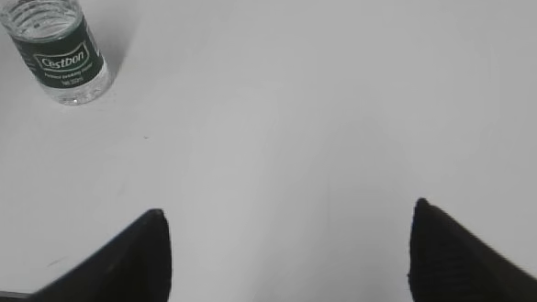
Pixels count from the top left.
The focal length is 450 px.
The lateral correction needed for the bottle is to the left.
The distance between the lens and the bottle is 14 inches.
